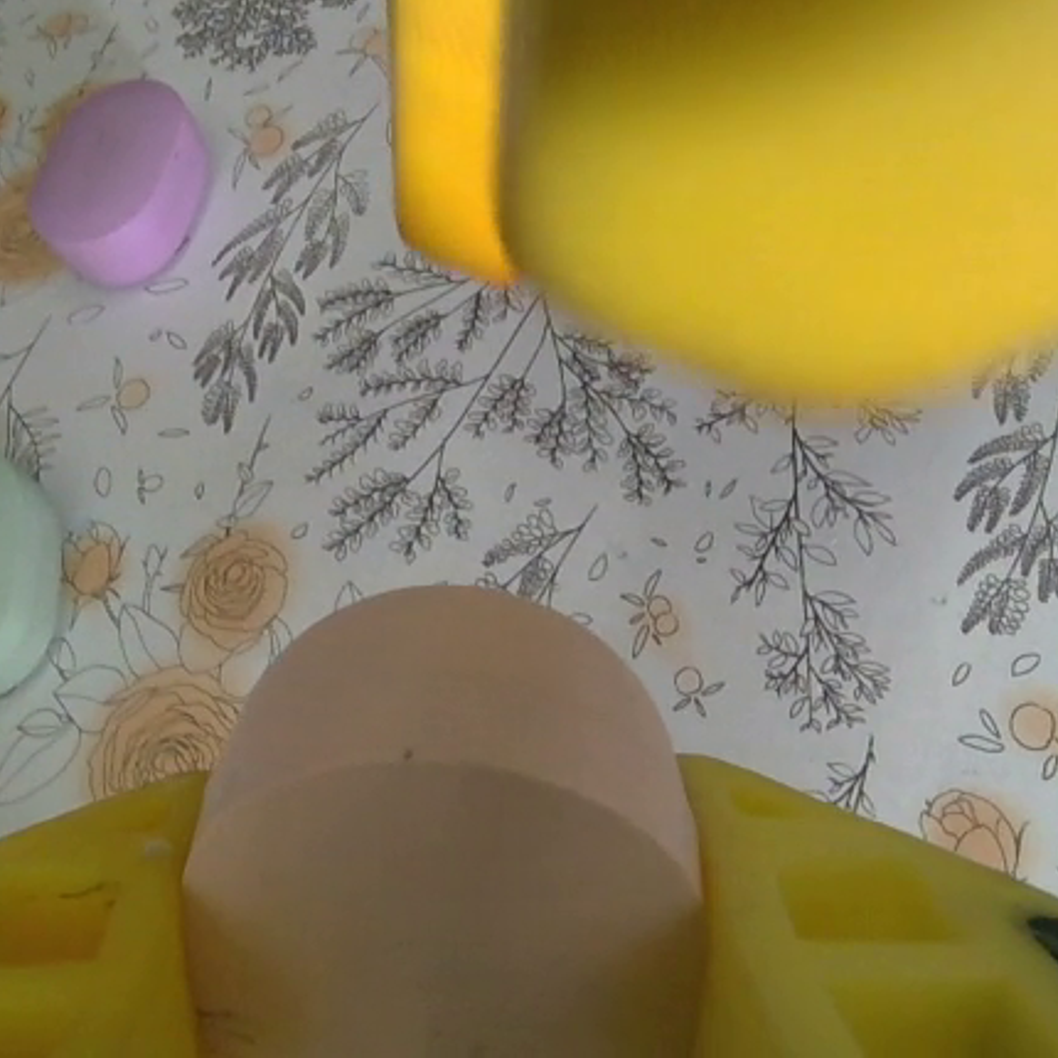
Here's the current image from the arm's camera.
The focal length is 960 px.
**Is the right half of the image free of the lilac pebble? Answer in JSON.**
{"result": "yes"}

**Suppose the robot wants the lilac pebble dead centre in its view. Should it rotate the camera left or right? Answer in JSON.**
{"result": "left"}

